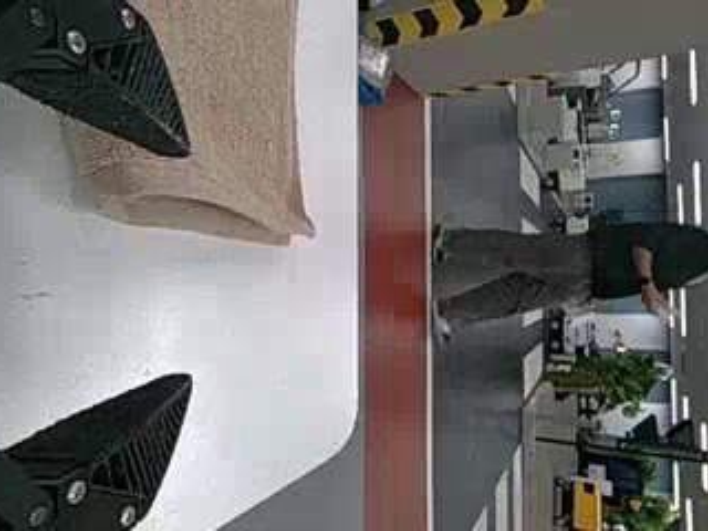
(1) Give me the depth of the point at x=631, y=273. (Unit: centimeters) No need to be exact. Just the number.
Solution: 244
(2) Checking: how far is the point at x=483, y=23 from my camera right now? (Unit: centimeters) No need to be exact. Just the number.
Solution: 204
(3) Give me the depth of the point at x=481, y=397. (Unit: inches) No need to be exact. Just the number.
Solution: 166
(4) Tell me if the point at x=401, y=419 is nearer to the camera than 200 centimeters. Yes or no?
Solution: No
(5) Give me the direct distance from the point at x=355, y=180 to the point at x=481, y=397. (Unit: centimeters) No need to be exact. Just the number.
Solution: 413
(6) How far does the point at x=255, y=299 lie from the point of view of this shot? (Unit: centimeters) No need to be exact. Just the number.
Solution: 31
